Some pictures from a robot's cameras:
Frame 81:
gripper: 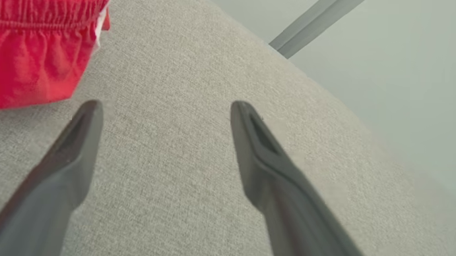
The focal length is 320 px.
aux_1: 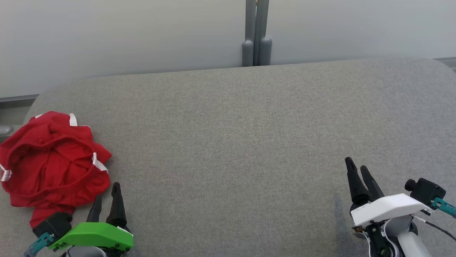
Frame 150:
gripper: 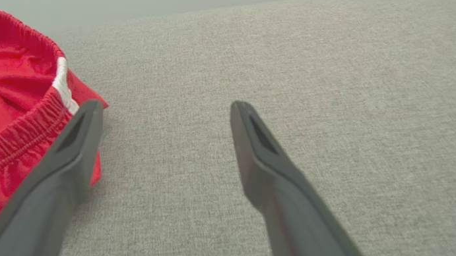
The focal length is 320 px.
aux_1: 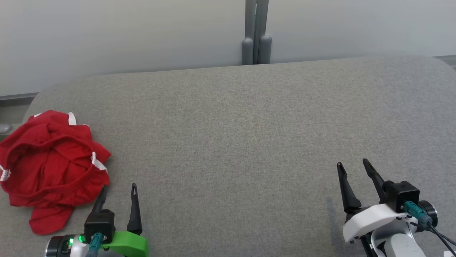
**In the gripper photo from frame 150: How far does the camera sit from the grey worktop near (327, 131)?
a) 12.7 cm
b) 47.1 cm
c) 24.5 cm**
c

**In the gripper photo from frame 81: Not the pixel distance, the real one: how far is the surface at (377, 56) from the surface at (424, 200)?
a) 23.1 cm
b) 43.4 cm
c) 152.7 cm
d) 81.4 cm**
b

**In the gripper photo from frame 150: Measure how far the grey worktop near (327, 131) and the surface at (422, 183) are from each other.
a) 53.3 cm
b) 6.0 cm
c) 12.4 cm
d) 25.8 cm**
b

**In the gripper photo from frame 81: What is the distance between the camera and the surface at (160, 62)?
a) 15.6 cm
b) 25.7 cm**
b

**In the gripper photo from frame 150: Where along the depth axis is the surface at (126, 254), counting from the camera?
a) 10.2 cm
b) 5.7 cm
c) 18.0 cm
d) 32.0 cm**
c

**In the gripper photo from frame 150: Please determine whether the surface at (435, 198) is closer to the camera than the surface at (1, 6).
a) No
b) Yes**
b

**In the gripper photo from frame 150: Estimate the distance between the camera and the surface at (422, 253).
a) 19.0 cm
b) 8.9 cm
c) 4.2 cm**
a

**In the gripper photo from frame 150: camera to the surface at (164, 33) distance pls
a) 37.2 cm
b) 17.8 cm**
a

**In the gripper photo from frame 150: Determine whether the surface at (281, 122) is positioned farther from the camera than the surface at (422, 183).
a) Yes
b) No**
a

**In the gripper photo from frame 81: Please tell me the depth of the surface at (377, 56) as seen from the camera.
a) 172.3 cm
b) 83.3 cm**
b

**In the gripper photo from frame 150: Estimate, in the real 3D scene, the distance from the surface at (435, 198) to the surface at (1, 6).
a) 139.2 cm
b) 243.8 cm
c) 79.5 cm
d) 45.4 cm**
c

